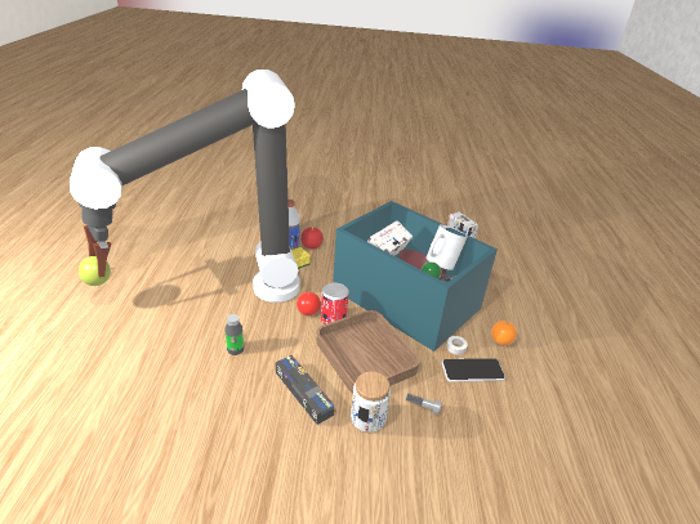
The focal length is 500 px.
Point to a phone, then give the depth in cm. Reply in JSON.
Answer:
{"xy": [472, 370], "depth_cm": 130.6}

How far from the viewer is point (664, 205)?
2.211 metres

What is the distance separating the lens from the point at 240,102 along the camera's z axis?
116.9 cm

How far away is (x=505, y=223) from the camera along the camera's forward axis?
6.496ft

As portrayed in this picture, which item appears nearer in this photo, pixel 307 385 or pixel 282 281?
pixel 307 385

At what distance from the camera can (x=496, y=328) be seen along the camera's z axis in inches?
54.25

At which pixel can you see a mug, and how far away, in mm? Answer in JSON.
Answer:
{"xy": [446, 247], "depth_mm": 1418}

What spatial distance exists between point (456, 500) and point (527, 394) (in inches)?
14.43

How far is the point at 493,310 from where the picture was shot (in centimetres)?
152.4

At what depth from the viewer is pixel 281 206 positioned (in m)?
1.347

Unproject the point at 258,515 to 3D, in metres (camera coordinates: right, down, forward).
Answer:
(-0.176, 0.489, 0.970)

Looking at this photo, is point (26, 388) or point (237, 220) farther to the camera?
point (237, 220)

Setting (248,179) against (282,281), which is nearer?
(282,281)

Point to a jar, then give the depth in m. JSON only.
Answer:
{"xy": [370, 402], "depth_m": 1.080}

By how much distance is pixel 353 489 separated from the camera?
3.360 ft

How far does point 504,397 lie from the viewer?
4.094 feet

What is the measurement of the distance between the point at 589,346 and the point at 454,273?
0.434 metres

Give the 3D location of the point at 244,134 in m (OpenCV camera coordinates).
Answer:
(-0.538, -0.649, 2.561)

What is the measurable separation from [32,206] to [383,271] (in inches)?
53.30

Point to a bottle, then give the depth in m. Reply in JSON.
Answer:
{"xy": [233, 335], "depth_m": 1.269}

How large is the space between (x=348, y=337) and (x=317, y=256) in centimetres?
40.6
